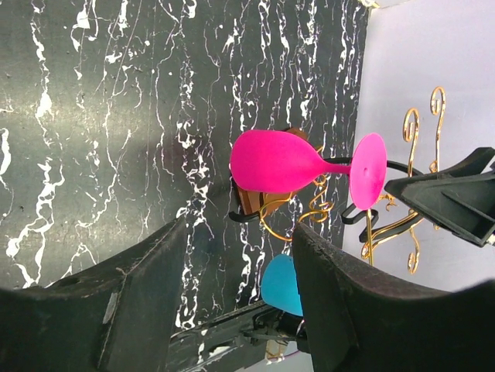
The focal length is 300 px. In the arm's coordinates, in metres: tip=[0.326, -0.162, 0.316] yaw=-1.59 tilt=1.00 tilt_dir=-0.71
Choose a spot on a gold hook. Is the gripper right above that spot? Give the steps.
Gold hook: at (437, 105)
Where the gripper would land: (67, 174)
Gap right in the image ≈ 0.434 m
Gap up in the image ≈ 0.093 m
Image right, in the arm's axes = (cos(yaw), sin(yaw)) = (cos(-1.59), sin(-1.59)) = (-0.019, -1.000)
Image up, in the arm's axes = (-sin(yaw), cos(yaw)) = (1.000, -0.019)
Move = gap right × image right + gap up × image up = 0.434 × (-0.019, -1.000) + 0.093 × (1.000, -0.019) = (0.085, -0.436) m
Target = tip + move = (0.326, -0.162) + (0.085, -0.436) = (0.411, -0.598) m
Distance to move = √(0.085² + (-0.436)²) = 0.444 m
Lined up (within 0.02 m)? 0.444 ≥ 0.02, so no
